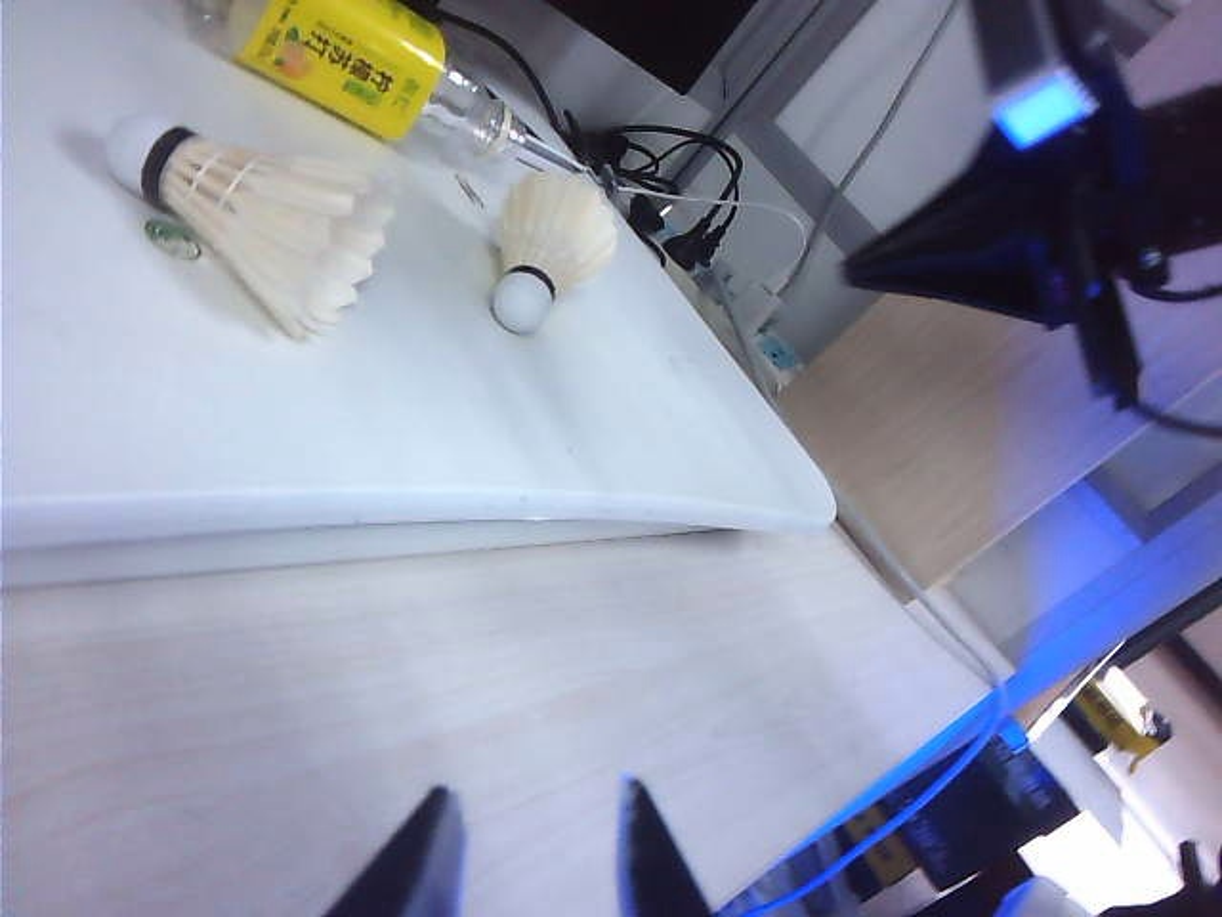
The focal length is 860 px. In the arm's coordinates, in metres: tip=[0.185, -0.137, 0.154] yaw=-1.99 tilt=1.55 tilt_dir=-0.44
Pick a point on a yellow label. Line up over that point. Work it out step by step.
Yellow label: at (367, 58)
Spot straight below the gripper: below the picture
Error right in the picture ~ -0.115 m
Error up in the picture ~ 0.389 m
Picture right, in the arm's axes = (cos(yaw), sin(yaw)) = (cos(-1.99), sin(-1.99)) = (-0.407, -0.913)
Picture up, in the arm's axes = (-sin(yaw), cos(yaw)) = (0.913, -0.407)
Move = error right * picture right + error up * picture up = -0.115 * (-0.407, -0.913) + 0.389 * (0.913, -0.407) = (0.402, -0.053) m
New position = tip + move = (0.185, -0.137) + (0.402, -0.053) = (0.587, -0.190) m
Distance to move = sqrt(0.402**2 + (-0.053)**2) = 0.405 m
Lined up before moving (within 0.02 m)? 0.405 >= 0.02, so no
